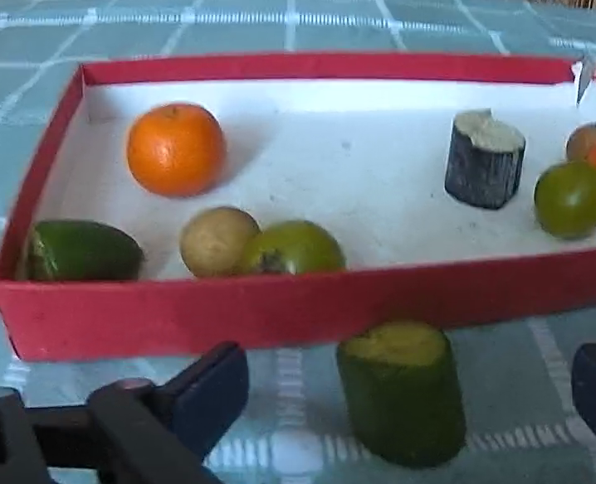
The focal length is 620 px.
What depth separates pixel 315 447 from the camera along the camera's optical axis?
0.17m

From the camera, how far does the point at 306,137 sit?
31.8cm

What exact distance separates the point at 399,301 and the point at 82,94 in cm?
21.7

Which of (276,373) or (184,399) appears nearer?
(184,399)

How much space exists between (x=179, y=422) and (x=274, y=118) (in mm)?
246

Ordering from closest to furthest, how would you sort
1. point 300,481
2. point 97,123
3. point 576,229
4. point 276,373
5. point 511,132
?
point 300,481, point 276,373, point 576,229, point 511,132, point 97,123

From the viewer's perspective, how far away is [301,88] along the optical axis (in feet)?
1.11

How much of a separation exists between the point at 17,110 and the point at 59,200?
5.12 inches

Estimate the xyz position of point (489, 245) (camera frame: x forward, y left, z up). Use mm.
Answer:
(249, -79, -2)

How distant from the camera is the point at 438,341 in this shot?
0.16m

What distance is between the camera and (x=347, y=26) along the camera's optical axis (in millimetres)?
507

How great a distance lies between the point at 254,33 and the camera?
0.48 metres

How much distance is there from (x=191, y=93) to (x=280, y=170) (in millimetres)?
81

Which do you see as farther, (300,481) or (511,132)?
(511,132)

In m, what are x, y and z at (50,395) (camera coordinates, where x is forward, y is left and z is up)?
(0.179, 0.079, -0.048)

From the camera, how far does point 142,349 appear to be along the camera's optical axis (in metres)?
0.19

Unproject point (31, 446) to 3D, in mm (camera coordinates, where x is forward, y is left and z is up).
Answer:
(81, 40, -30)

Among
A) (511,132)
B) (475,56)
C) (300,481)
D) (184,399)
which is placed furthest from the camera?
(475,56)

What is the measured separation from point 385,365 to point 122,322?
8.0 cm

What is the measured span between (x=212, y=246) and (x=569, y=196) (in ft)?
0.48

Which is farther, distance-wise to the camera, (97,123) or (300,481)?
(97,123)

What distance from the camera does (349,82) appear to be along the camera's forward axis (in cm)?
34.3

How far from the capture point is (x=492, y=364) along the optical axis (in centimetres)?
19.4
